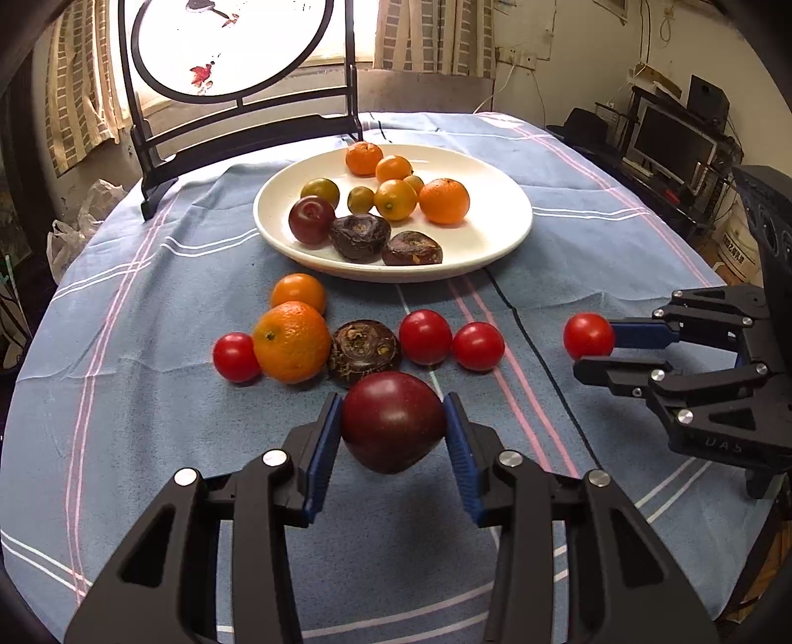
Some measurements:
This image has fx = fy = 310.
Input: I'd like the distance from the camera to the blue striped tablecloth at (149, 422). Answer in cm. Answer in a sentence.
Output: From the viewpoint of this photo, the blue striped tablecloth at (149, 422) is 13.7 cm away.
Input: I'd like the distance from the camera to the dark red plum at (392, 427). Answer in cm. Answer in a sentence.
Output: From the viewpoint of this photo, the dark red plum at (392, 427) is 10.0 cm away.
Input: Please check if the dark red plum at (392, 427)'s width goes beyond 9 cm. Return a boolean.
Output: false
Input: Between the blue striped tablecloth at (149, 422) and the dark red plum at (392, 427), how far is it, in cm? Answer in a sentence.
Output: Going straight from the dark red plum at (392, 427) to the blue striped tablecloth at (149, 422) covers 15.6 cm.
